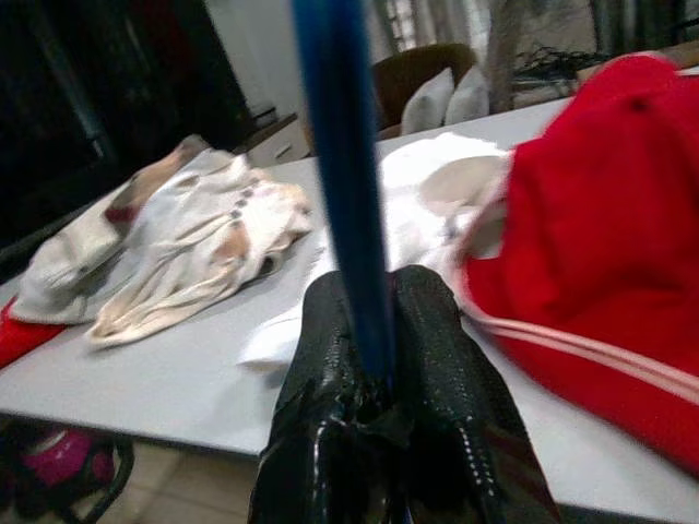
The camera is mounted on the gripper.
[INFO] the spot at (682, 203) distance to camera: 0.241 m
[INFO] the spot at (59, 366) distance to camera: 0.415 m
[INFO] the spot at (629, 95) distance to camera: 0.268 m
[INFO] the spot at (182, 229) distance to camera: 0.488 m
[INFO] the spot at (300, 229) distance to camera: 0.540 m
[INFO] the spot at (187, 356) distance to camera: 0.375 m
